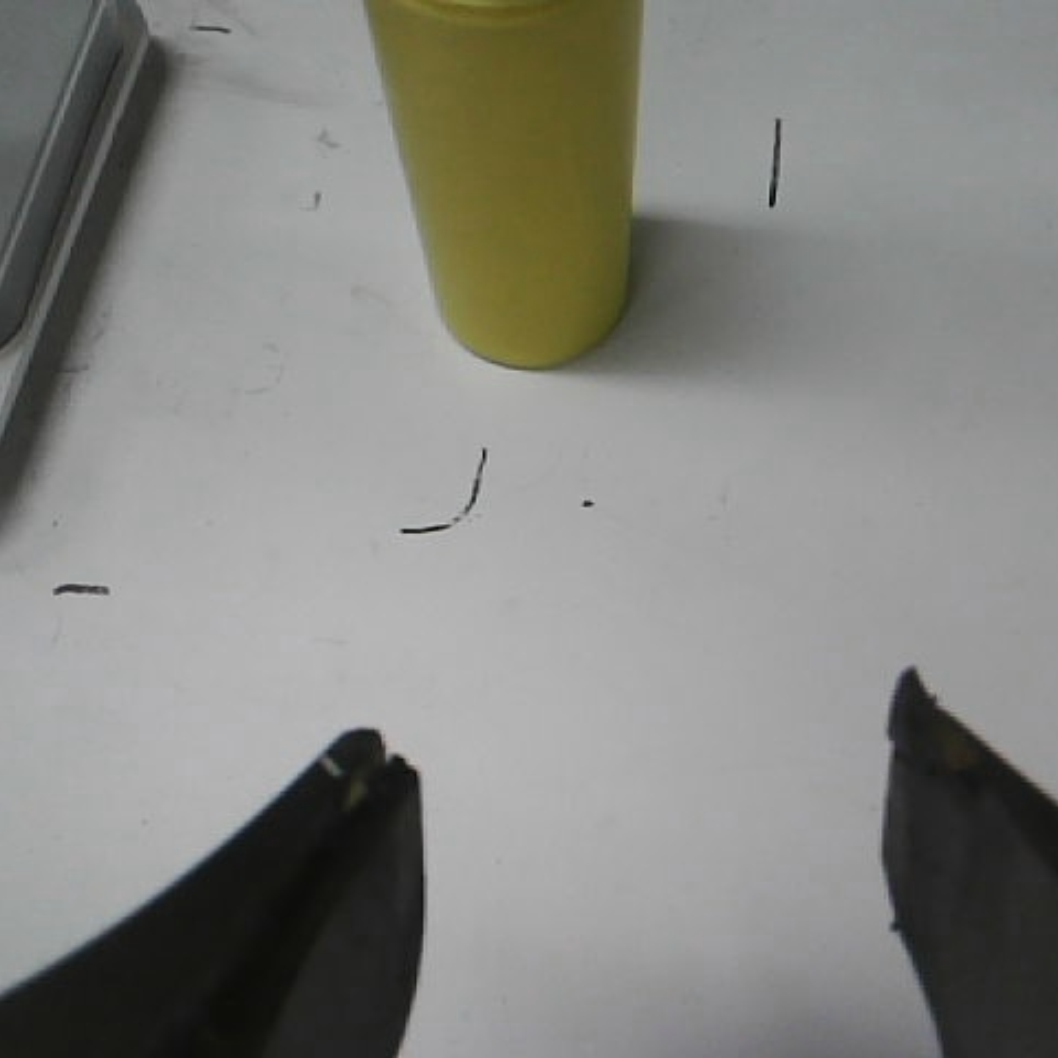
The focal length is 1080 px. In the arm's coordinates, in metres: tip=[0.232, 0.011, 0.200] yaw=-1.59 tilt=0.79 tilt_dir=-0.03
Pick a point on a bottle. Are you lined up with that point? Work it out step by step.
Bottle: at (505, 166)
Spot straight below the gripper: (643, 926)
Error right in the picture ≈ -0.031 m
Error up in the picture ≈ 0.162 m
Picture right, in the arm's axes = (cos(yaw), sin(yaw)) = (cos(-1.59), sin(-1.59)) = (-0.019, -1.000)
Picture up, in the arm's axes = (-sin(yaw), cos(yaw)) = (1.000, -0.019)
Move = error right × picture right + error up × picture up = -0.031 × (-0.019, -1.000) + 0.162 × (1.000, -0.019) = (0.163, 0.028) m
Target = tip + move = (0.232, 0.011) + (0.163, 0.028) = (0.395, 0.039) m
Length of the move = √(0.163² + 0.028²) = 0.165 m
Lined up (within 0.02 m)? 0.165 ≥ 0.02, so no
